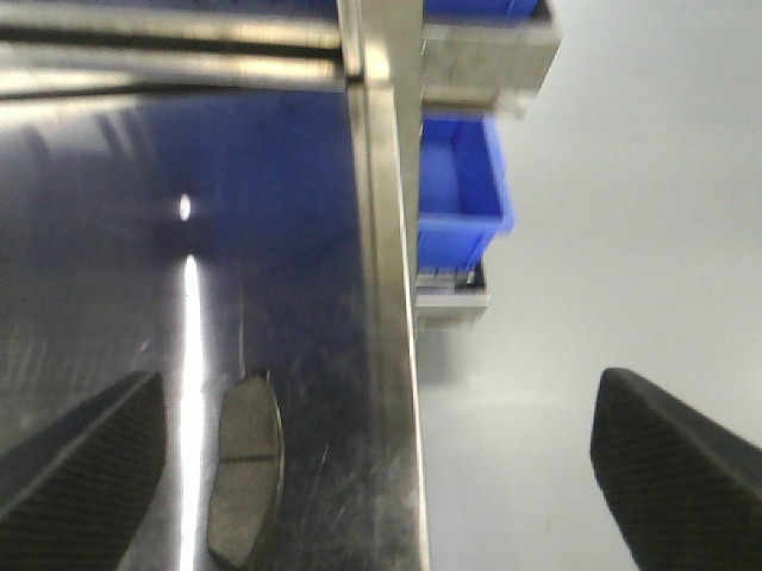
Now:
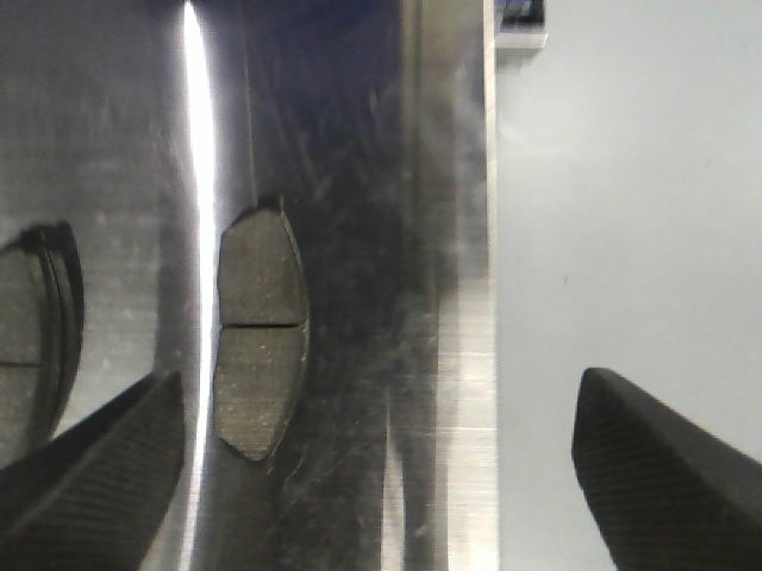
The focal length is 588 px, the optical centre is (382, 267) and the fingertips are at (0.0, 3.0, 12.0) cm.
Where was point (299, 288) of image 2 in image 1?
[277, 432]
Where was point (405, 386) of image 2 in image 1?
[355, 505]
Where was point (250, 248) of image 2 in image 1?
[244, 402]
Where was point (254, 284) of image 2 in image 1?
[245, 428]
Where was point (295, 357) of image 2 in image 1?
[272, 483]
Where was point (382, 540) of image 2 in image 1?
out of view
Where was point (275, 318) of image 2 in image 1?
[258, 451]
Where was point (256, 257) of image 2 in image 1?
[247, 408]
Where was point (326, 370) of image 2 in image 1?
[296, 497]
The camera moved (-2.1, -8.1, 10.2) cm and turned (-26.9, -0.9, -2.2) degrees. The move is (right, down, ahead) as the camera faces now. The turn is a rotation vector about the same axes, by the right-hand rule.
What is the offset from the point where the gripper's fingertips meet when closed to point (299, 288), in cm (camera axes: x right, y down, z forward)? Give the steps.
Match in image 1: (277, 432)
Lens distortion: small
Corrected for the turn = (277, 432) rotated by (26.9, 0.9, 2.2) degrees = (288, 146)
Shift in y = 146 − 288 = -142 px
Pixels from centre = 146 − 267 = -121 px
Depth = (focal length × move down − pixels from centre × move ahead) ÷ shift = (588 × (-8.1) − (-121) × 10.2) ÷ (-142) = (-4762.8 − (-1234.2)) ÷ (-142) = -3528.6 ÷ (-142) = 24.8 cm
Right of the camera = (x − centre x) × depth ÷ focal length = (299 − 382) × 24.8 ÷ 588 = -3.5 cm
Down from the camera = (y − centre y) × depth ÷ focal length = (288 − 267) × 24.8 ÷ 588 = 0.9 cm
Offset = (right, down, depth) − fingertips = (-3.5, 0.9, 24.8) − (0.0, 3.0, 12.0) = (-3.5, -2.1, 12.8) cm
Between the fingers? no
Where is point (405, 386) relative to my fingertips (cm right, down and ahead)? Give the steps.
Match in image 1: (355, 505)
Lens distortion: small
Corrected for the turn = (355, 505) rotated by (26.9, 0.9, 2.2) degrees = (363, 216)
Shift in y = 216 − 386 = -170 px
Pixels from centre = 216 − 267 = -51 px
Depth = (focal length × move down − pixels from centre × move ahead) ÷ shift = (588 × (-8.1) − (-51) × 10.2) ÷ (-170) = (-4762.8 − (-520.2)) ÷ (-170) = -4242.6 ÷ (-170) = 25.0 cm
Right of the camera = (x − centre x) × depth ÷ focal length = (405 − 382) × 25.0 ÷ 588 = 1.0 cm
Down from the camera = (y − centre y) × depth ÷ focal length = (386 − 267) × 25.0 ÷ 588 = 5.1 cm
Offset = (right, down, depth) − fingertips = (1.0, 5.1, 25.0) − (0.0, 3.0, 12.0) = (1.0, 2.1, 13.0) cm
Between the fingers? no
